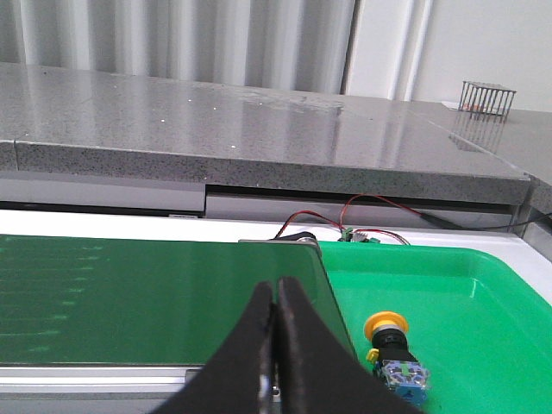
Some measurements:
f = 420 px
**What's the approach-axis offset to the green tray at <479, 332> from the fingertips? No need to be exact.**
Around 23 cm forward.

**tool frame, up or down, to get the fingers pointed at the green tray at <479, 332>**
Move down.

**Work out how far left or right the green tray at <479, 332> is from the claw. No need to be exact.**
Best guess: 19 cm to the right.

